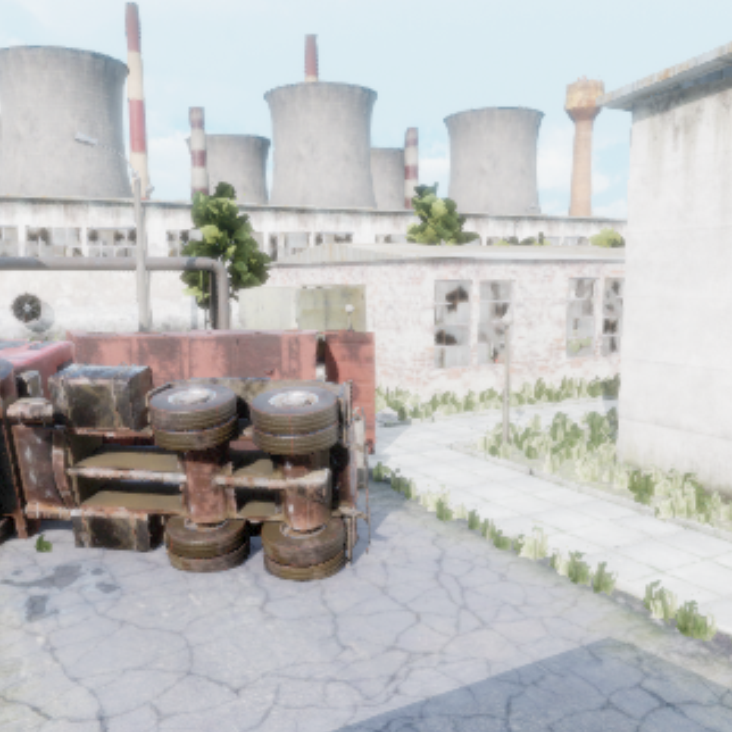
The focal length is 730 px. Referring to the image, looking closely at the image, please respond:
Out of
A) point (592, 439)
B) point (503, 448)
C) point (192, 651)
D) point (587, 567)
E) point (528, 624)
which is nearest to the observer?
point (192, 651)

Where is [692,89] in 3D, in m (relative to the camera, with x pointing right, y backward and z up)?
(6.26, -14.44, 5.31)

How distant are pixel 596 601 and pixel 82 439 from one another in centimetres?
831

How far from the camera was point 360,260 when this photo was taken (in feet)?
90.8

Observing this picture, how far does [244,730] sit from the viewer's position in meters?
7.12

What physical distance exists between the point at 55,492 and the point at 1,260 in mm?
23127

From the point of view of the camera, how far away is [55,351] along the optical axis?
44.1ft

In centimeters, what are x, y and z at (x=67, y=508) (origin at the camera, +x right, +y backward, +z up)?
(-505, -1197, -240)

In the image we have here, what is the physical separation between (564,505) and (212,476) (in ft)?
23.1

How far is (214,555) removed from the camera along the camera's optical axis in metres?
10.9

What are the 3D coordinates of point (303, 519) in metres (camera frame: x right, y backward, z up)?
(-0.97, -10.92, -2.34)

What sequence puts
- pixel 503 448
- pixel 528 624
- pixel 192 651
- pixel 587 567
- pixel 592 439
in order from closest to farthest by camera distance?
pixel 192 651
pixel 528 624
pixel 587 567
pixel 503 448
pixel 592 439

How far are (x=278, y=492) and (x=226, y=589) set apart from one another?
1.63 meters

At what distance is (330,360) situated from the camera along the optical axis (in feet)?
59.8

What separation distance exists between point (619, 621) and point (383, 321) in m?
18.4

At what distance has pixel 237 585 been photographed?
10.5 m

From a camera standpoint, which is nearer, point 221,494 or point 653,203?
point 221,494

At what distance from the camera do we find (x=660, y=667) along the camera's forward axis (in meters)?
8.41

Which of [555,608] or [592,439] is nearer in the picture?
[555,608]

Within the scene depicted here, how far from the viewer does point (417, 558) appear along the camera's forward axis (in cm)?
1158

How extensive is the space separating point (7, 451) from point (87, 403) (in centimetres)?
195

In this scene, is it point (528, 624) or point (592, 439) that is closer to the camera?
point (528, 624)

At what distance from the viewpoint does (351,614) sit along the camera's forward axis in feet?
31.5
